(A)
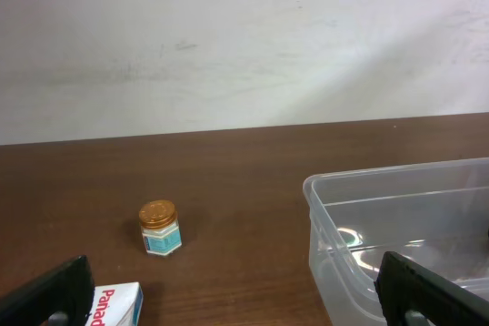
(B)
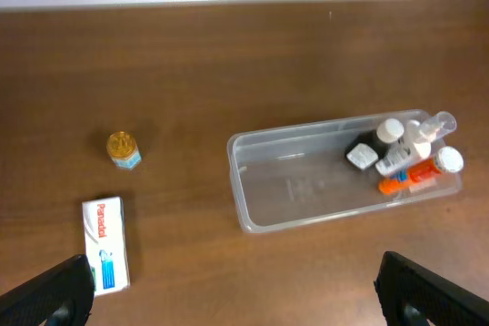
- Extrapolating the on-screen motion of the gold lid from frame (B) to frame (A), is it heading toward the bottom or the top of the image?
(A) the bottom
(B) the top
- A
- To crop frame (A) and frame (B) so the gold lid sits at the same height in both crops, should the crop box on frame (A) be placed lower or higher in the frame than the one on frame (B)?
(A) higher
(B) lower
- B
